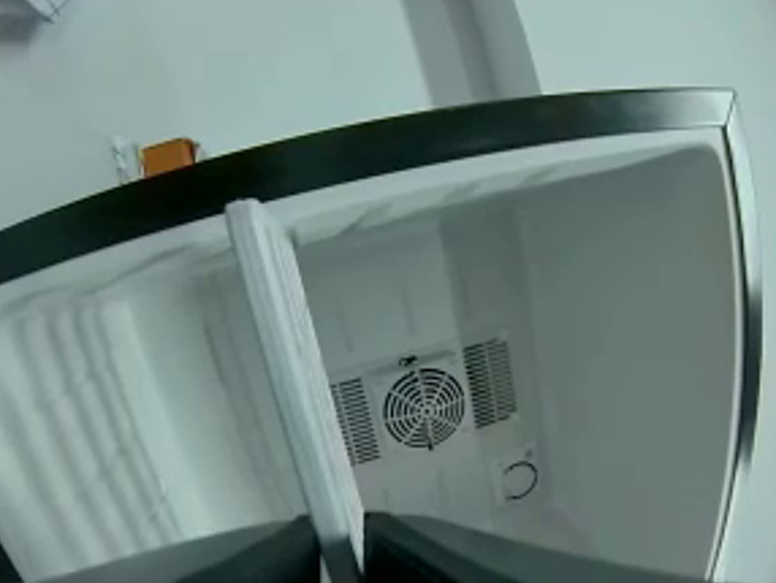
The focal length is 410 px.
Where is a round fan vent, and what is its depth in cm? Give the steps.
Position in the image: (427, 399)
Endpoints: (383, 409), (465, 409)
Size in pixels = 465 - 383 = 82 px
Real size: about 8.4 cm
Distance = focal length * real size / size in pixels = 410 * 8.4 / 82 = 42.0 cm
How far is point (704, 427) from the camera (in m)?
0.217
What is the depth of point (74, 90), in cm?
66.5
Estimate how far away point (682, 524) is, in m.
0.240
